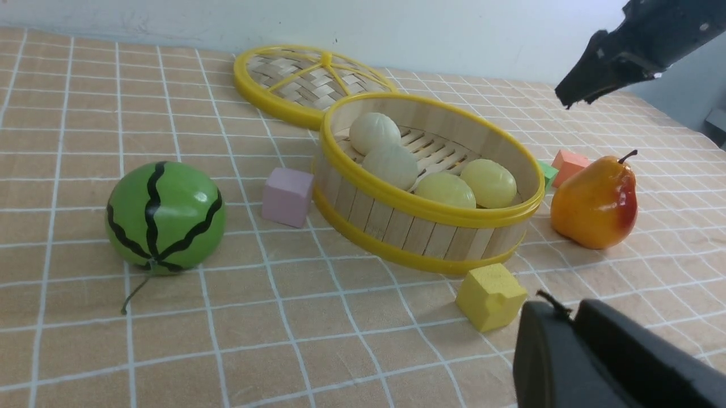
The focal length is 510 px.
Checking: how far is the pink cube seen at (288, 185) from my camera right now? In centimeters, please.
42.4 centimeters.
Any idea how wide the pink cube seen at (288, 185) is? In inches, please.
1.6 inches.
